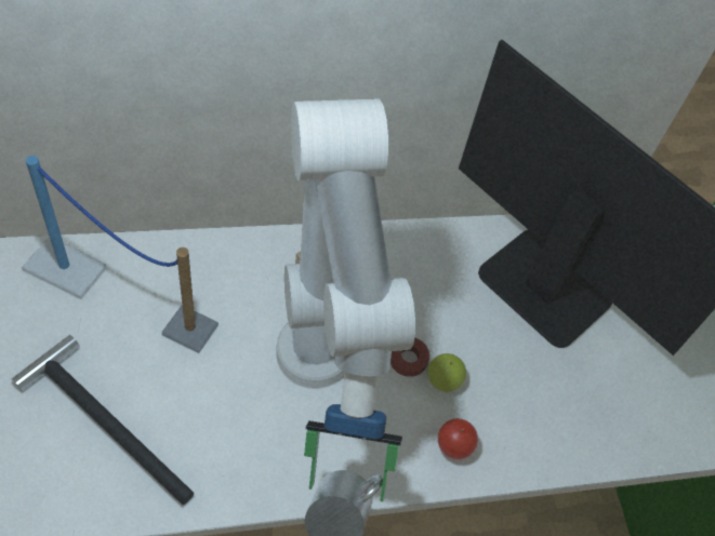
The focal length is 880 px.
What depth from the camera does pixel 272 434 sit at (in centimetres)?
141.4

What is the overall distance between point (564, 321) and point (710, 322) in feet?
0.962

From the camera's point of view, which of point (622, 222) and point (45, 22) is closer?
point (622, 222)

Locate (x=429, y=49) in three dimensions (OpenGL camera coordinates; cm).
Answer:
(14.1, 42.4, -169.6)

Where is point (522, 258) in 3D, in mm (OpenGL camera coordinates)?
(313, 17, -1647)

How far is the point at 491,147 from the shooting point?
1.518 metres

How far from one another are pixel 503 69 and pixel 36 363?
0.874 metres

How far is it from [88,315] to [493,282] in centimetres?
71.3

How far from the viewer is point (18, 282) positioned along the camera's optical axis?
151.7cm

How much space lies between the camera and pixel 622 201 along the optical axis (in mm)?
1347

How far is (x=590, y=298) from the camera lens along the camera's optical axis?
1613mm

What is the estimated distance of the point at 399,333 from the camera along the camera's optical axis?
1.137 metres

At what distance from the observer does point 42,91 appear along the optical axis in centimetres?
166.3

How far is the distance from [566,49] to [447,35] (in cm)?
25.8

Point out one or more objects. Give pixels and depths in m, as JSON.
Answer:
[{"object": "mug", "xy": [341, 506], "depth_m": 1.203}, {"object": "hammer", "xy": [100, 414], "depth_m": 1.377}, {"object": "monitor", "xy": [593, 216], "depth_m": 1.376}]

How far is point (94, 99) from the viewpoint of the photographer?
66.84 inches
